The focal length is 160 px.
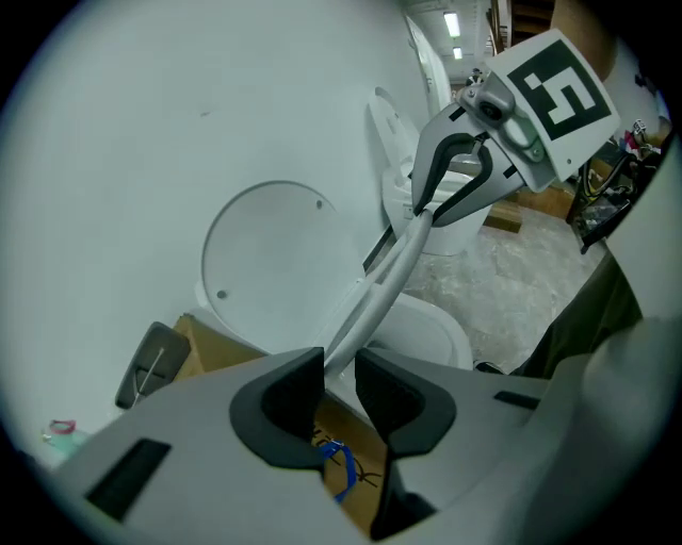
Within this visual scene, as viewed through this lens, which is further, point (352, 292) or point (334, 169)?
point (334, 169)

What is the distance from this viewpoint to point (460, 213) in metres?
0.13

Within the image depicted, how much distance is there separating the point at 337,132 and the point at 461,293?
1066mm

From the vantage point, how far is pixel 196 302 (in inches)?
15.18

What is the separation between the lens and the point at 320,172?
602mm

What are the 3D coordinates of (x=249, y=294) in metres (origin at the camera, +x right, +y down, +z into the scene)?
(-0.176, 0.046, 0.287)

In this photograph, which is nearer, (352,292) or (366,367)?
(366,367)

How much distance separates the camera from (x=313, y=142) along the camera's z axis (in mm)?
532

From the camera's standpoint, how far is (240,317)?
0.909 ft

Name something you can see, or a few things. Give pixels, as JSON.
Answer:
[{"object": "seat", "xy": [388, 281]}]

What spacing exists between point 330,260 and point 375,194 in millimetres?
744

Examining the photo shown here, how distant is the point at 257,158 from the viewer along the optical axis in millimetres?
406

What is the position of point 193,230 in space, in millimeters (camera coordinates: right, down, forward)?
(-394, -108, 337)

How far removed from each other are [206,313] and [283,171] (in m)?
0.54

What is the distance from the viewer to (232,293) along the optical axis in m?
0.26

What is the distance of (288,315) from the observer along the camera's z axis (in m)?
0.36

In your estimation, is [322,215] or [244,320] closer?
[244,320]

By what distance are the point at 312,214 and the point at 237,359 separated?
450 millimetres
